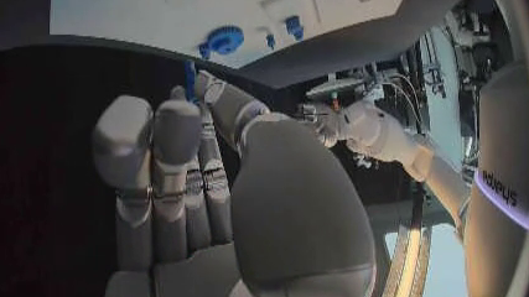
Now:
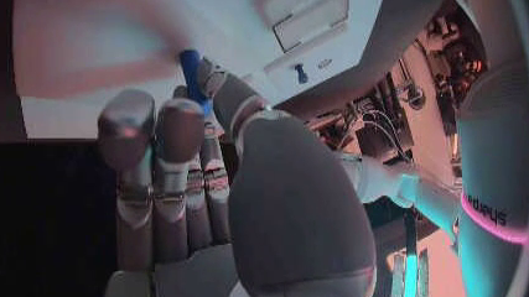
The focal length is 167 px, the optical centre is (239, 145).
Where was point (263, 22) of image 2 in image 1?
out of view
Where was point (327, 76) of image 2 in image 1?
[365, 17]
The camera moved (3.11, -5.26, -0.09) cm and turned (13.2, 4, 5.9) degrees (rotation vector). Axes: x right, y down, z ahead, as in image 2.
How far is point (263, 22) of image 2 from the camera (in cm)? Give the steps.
Match in image 1: out of view, so can't triangulate
Depth ≈ 13.0 cm
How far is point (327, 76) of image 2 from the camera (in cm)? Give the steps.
Match in image 1: (365, 17)
Lens distortion: too large to triangulate
Depth ≈ 28.6 cm
